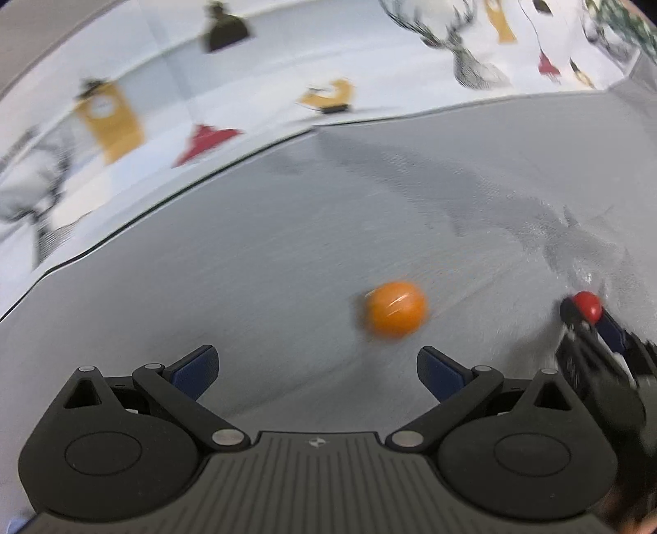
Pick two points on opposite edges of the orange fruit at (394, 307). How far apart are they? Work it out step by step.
Physical size ≈ 3.7 cm
Endpoints: (394, 281), (394, 338)
Size in the image = 338 - 281 = 57 px
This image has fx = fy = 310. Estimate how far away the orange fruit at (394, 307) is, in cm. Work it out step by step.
Distance = focal length * physical size / size in the image = 310 * 3.7 / 57 = 20.1 cm
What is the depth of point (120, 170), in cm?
28.1
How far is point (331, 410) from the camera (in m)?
0.17
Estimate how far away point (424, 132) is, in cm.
26.7
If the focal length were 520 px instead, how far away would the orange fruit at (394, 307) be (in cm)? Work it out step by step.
Distance = focal length * physical size / size in the image = 520 * 3.7 / 57 = 33.8 cm
